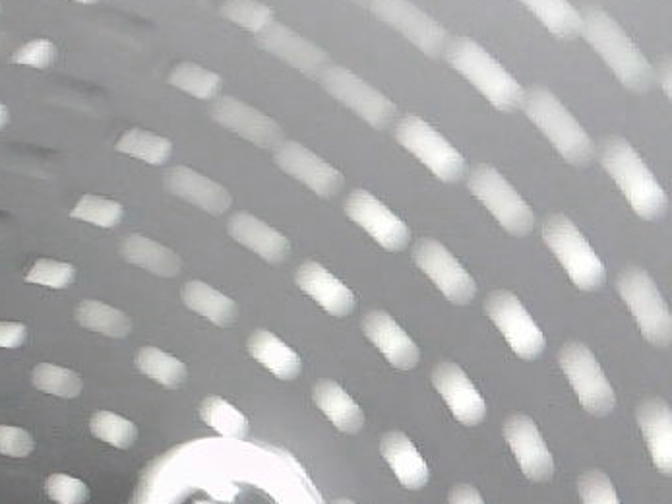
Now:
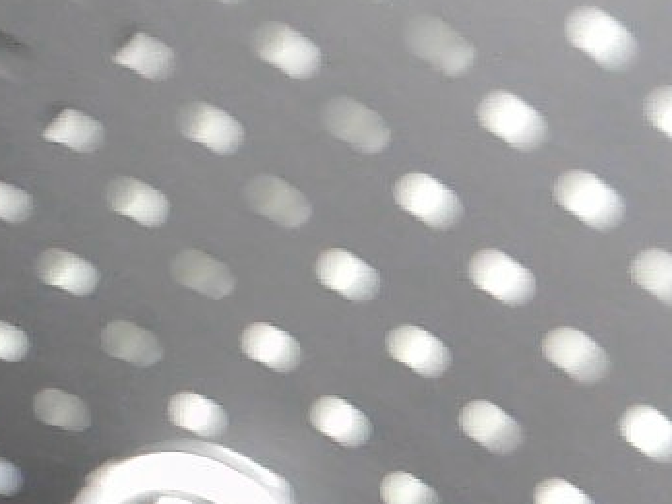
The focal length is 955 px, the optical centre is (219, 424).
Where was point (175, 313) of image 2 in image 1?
[195, 342]
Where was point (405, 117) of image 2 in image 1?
[356, 167]
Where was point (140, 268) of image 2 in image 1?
[164, 310]
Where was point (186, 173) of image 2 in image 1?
[191, 232]
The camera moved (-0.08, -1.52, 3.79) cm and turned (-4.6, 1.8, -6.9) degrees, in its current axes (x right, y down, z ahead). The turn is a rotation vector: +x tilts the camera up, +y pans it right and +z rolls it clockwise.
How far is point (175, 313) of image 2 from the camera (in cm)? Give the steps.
Match in image 1: (195, 342)
Lens distortion: small
With the camera's turn undone = (195, 342) rotated by (4.6, -1.8, 6.9) degrees = (179, 260)
Shift in y = 260 - 313 = -53 px
Pixels from centre = 260 - 424 = -164 px
Depth = (focal length × move down - pixels from centre × move ahead) / shift = (955 × (-1.52) - (-164) × 3.79) / (-53) = (-1451.6 - (-621.56)) / (-53) = -830.04 / (-53) = 15.7 cm
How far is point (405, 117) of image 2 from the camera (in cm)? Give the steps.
Match in image 1: (356, 167)
Lens distortion: small
With the camera's turn undone = (356, 167) rotated by (4.6, -1.8, 6.9) degrees = (364, 101)
Shift in x = 364 - 405 = -41 px
Pixels from centre = 364 - 219 = 145 px
Depth = (focal length × move right - pixels from centre × move ahead) / shift = (955 × (-0.08) - 145 × 3.79) / (-41) = (-76.4 - 549.55) / (-41) = -625.95 / (-41) = 15.3 cm
